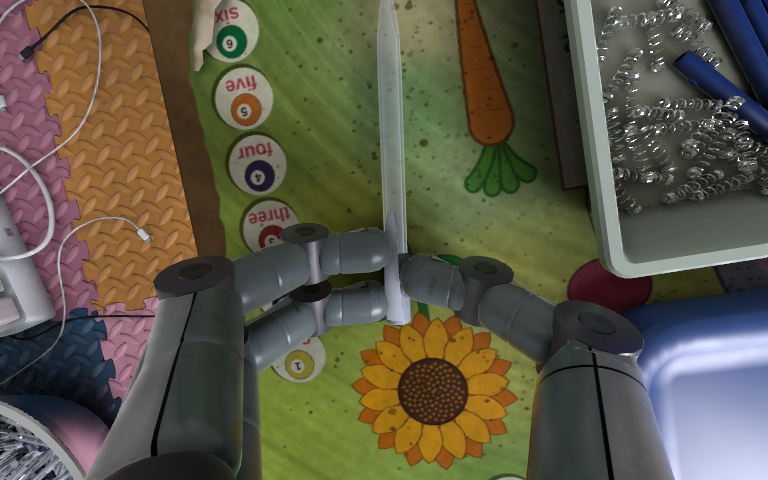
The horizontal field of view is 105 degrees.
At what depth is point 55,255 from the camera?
0.47m

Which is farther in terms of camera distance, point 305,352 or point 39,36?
point 39,36

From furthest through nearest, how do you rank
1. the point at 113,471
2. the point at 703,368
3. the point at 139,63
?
the point at 139,63 → the point at 703,368 → the point at 113,471

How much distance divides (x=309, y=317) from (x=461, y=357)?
6.8cm

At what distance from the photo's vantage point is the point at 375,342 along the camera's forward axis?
0.13 m

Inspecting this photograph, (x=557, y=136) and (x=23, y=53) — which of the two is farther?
(x=23, y=53)

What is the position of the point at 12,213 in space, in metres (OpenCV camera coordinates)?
(-0.593, -0.042, 0.470)

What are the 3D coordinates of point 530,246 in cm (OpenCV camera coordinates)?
(6.0, 0.3, 12.1)

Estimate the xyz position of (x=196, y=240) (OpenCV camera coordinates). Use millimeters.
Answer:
(-83, 0, 130)

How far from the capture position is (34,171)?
1.494ft

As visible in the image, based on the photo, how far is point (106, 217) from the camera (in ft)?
1.50

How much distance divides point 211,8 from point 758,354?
0.24 meters

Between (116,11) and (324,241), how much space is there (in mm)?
610

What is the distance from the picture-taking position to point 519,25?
0.12 metres

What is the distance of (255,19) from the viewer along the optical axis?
122 mm

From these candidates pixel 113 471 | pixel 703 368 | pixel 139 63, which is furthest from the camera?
pixel 139 63

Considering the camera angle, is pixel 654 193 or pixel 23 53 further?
pixel 23 53

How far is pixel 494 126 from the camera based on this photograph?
118mm

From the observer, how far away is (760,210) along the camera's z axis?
0.10 metres

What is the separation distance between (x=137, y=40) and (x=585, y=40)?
1.963ft

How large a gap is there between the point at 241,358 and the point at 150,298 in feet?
1.75

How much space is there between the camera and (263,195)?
12.7cm

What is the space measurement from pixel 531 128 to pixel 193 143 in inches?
5.56
